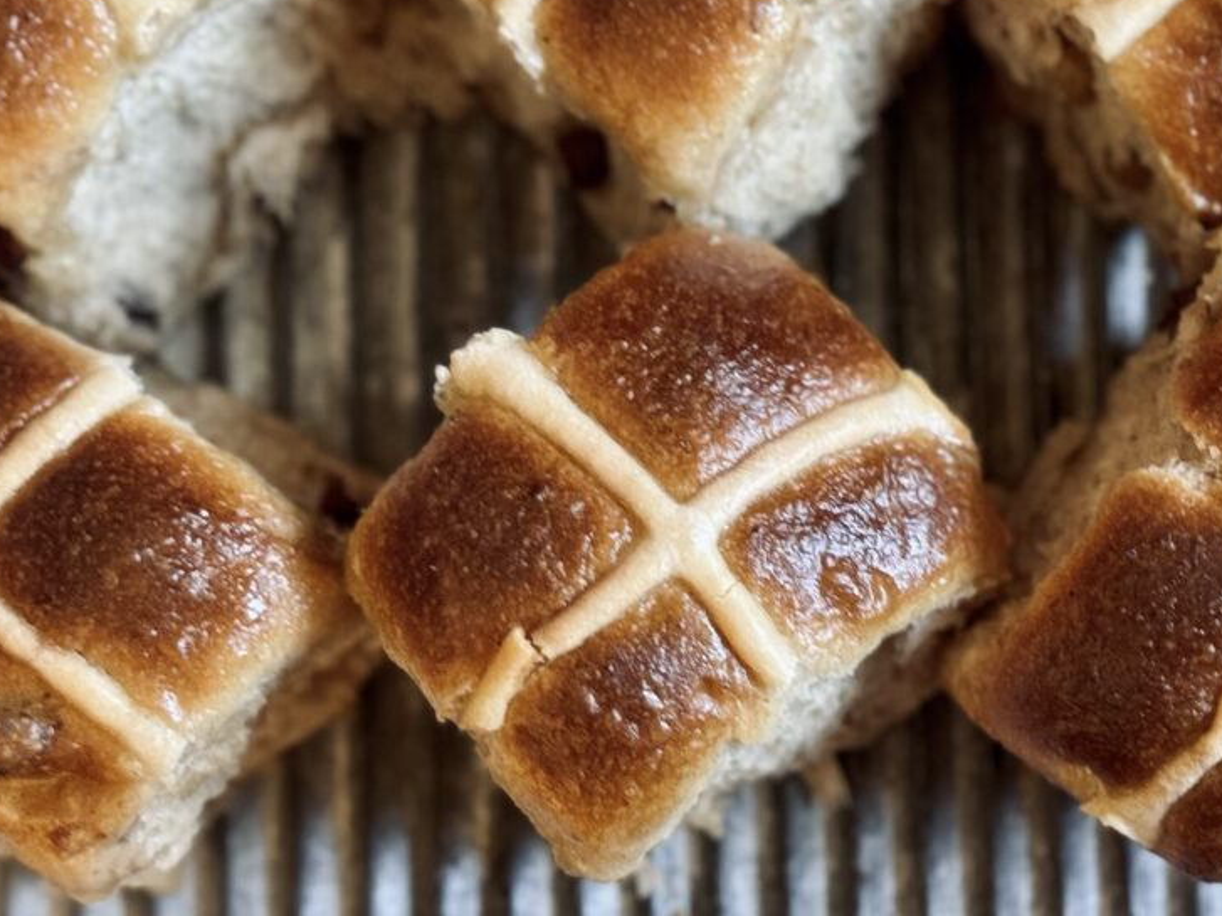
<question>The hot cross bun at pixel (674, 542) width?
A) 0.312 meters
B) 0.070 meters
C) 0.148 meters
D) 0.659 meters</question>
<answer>B)</answer>
